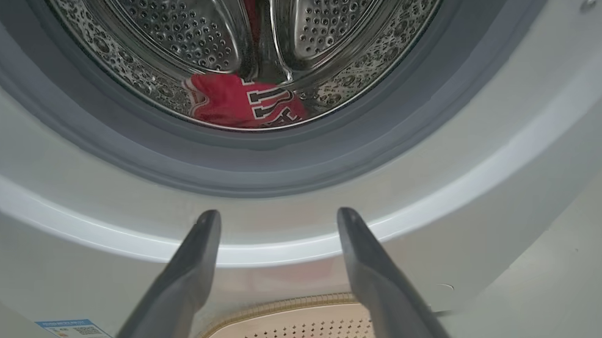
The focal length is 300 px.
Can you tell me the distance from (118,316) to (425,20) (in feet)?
1.30

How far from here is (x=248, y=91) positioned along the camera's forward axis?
0.26m

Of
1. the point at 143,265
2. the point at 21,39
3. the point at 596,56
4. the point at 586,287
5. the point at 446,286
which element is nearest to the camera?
the point at 21,39

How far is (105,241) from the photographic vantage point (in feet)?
0.73

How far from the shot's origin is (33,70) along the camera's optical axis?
14.3 centimetres

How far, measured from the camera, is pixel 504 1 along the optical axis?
16.2 centimetres

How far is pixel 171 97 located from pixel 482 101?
0.778 ft

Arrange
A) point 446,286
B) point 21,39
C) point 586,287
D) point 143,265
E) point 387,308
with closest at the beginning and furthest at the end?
point 387,308 < point 21,39 < point 143,265 < point 446,286 < point 586,287

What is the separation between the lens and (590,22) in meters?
0.17

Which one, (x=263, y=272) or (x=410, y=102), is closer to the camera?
(x=410, y=102)

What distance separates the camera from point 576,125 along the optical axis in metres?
0.21

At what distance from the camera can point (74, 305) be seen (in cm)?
27.5

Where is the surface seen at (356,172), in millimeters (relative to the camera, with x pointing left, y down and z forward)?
(-42, 4, 233)

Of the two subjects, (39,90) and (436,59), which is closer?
(39,90)

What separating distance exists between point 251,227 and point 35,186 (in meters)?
0.16

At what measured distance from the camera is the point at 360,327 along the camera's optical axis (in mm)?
356

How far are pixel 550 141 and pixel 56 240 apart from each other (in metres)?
0.36

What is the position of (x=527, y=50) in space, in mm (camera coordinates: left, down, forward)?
(-136, -71, 185)

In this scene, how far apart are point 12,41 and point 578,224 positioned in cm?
84.4

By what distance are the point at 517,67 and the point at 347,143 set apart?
0.11m

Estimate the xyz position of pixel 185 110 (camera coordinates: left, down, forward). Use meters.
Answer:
(0.104, -0.052, 0.258)

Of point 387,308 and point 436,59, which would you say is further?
point 436,59

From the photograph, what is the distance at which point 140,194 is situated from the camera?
0.706ft
